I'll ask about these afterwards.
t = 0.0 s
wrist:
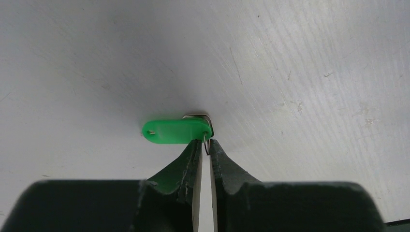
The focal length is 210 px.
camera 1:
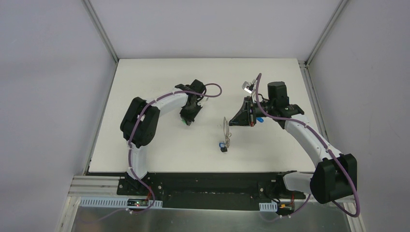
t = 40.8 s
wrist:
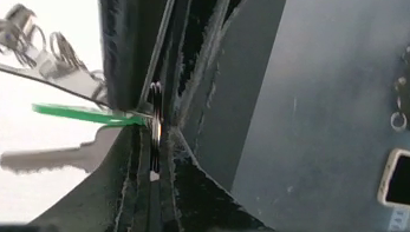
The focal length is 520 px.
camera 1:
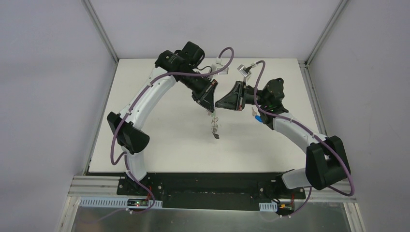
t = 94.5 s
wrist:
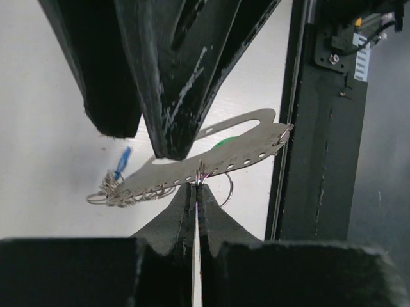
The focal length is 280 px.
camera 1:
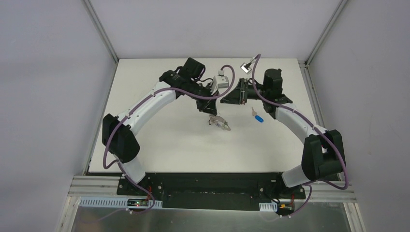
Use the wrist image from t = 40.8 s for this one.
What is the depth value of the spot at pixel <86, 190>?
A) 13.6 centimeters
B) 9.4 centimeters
B
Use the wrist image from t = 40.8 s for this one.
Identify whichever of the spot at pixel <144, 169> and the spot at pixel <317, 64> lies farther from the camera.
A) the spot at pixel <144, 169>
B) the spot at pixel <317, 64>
B
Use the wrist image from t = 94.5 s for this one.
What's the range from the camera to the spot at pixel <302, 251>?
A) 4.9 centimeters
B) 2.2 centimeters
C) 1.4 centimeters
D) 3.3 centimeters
D
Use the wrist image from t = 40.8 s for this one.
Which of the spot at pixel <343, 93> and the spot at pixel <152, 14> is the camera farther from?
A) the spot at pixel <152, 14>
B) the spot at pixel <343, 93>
B
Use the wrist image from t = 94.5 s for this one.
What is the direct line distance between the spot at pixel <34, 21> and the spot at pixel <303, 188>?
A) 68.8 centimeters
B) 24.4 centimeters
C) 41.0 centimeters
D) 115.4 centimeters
C
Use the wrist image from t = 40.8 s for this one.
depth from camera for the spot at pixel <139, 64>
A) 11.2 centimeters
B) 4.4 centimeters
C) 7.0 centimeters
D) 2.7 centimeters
A
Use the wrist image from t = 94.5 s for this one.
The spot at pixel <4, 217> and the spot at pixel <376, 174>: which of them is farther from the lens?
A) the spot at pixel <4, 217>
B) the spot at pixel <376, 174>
B
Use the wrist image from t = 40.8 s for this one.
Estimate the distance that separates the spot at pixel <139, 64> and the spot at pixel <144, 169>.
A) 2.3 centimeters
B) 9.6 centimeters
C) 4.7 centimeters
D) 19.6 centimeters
A
